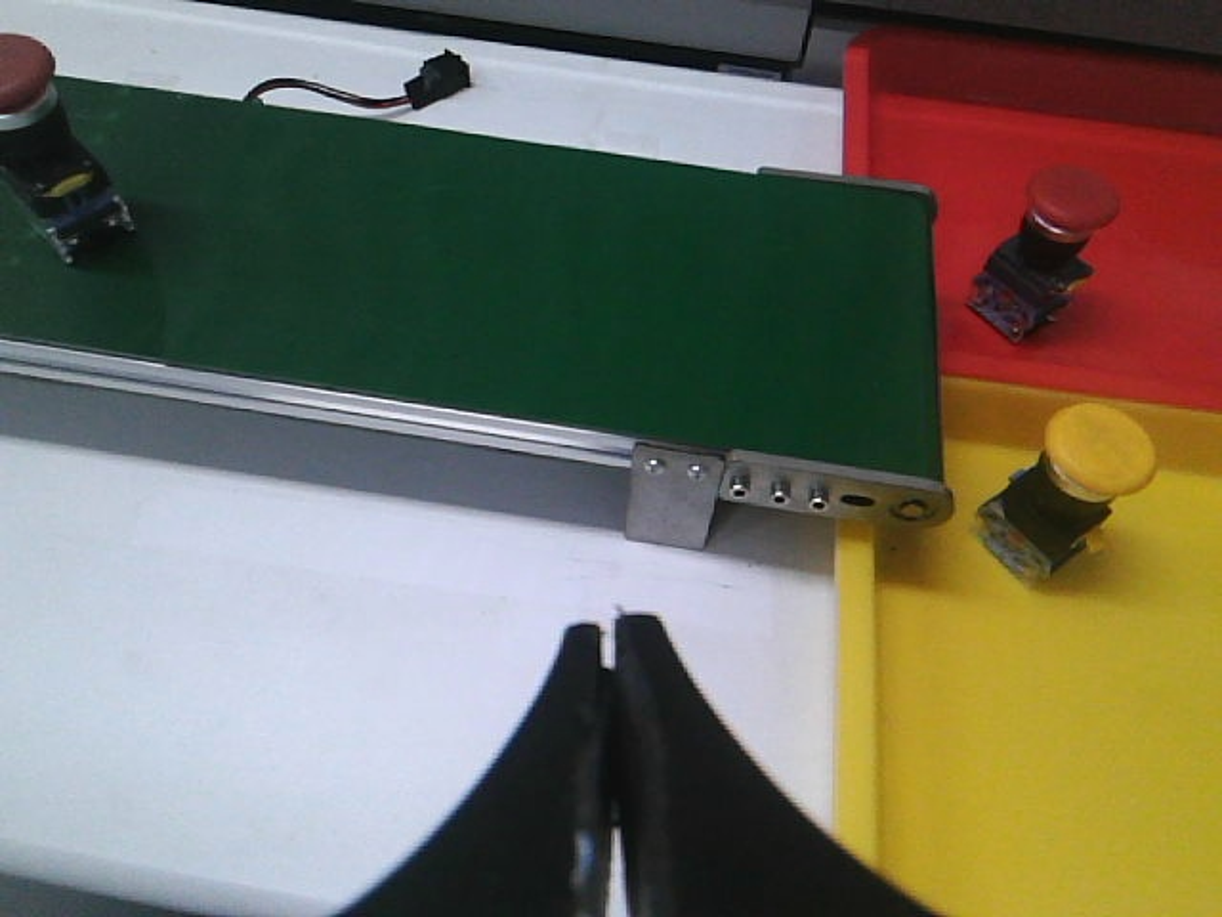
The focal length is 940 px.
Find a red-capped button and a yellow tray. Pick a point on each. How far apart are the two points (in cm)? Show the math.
Red-capped button: at (1075, 201), depth ≈ 39.8 cm
Yellow tray: at (1028, 759), depth ≈ 34.1 cm
Difference in the image plane ≈ 21.9 cm
Depth difference = 39.8 - 34.1 = 5.7 cm
Total distance = √(difference in the image plane² + depth difference²) = √(21.9² + 5.7²) = 22.6 cm
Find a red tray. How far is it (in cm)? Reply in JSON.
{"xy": [961, 115], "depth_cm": 55.2}
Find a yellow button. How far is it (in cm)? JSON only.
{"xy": [1096, 444], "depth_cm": 33.0}
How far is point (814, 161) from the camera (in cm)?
52.6
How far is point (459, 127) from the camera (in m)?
0.536
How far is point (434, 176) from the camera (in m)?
0.405
